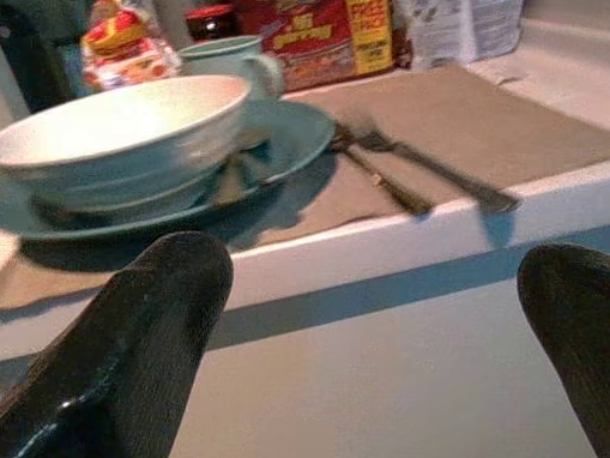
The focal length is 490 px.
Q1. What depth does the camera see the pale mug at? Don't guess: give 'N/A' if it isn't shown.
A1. 17.4in

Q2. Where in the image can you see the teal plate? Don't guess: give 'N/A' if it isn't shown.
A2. column 287, row 139

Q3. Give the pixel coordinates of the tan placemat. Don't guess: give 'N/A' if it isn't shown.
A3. column 489, row 121

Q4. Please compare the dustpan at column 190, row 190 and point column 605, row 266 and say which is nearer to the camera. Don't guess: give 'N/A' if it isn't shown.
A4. N/A

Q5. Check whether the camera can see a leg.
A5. no

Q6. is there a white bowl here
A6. yes

